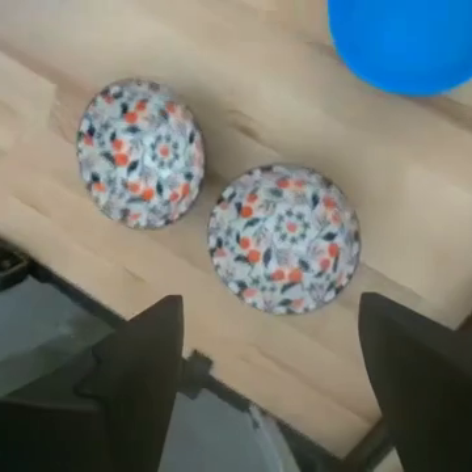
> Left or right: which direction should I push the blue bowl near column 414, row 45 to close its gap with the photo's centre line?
Left.
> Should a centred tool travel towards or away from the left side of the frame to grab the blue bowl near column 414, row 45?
Away from.
